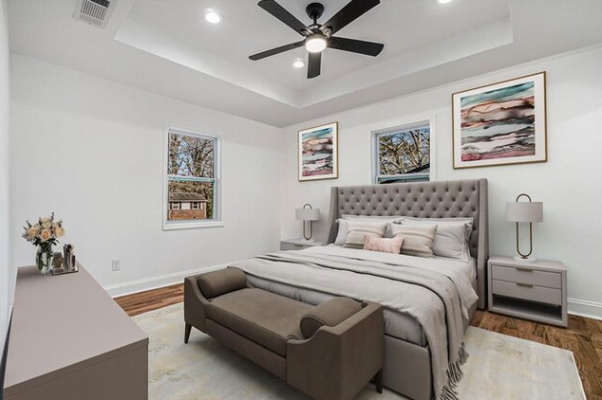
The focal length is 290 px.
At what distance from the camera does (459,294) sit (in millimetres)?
2226

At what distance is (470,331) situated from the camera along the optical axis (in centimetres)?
261

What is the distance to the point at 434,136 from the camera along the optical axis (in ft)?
12.6

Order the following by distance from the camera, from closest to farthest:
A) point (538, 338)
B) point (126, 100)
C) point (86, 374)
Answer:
point (86, 374) < point (538, 338) < point (126, 100)

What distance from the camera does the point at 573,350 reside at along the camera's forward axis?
2.26 meters

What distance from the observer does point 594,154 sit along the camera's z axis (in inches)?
114

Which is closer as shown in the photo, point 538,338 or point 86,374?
point 86,374

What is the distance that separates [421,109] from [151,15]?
3.39m

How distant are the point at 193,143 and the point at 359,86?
8.78 feet

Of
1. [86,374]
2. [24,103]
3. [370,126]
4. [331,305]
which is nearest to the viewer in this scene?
[86,374]

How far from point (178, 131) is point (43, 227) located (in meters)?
2.56

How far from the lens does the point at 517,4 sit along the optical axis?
2.28m

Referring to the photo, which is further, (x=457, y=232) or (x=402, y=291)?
(x=457, y=232)

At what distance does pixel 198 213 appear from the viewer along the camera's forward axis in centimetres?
457

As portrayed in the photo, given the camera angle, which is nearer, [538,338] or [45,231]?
[45,231]

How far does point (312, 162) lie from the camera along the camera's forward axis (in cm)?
524

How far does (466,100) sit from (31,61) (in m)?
4.94

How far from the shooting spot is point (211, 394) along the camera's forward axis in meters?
1.77

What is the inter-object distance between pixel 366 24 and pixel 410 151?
1.93 metres

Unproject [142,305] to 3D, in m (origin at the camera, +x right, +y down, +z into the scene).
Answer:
(-1.80, 1.20, 3.24)

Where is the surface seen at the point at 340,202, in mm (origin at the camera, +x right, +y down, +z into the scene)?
(651, 38, 4693)

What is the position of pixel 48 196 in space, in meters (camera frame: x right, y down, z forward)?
(-2.73, -0.04, 3.08)

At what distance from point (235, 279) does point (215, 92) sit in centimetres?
270
